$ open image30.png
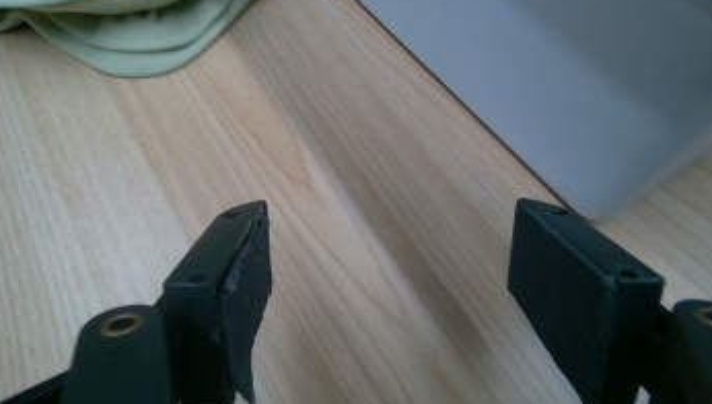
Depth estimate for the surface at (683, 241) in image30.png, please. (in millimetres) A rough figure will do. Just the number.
130

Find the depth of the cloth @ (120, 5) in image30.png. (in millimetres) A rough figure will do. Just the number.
157

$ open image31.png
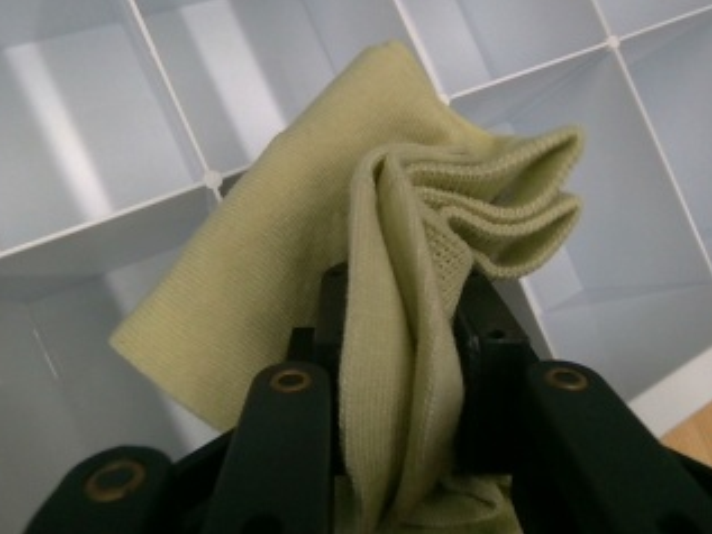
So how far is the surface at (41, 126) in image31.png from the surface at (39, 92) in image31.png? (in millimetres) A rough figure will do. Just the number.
10

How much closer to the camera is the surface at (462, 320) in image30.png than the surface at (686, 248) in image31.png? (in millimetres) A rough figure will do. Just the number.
22

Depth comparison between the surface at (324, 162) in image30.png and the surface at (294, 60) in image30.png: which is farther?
surface at (294, 60) in image30.png

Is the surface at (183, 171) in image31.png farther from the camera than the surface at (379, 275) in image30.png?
Yes.

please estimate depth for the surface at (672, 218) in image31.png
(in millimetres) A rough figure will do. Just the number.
141

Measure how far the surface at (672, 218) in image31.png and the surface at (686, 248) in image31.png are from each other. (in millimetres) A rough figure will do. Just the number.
9

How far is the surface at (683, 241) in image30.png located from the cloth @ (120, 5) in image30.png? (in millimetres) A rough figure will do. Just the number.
199

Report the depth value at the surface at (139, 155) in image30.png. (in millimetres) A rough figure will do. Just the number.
146

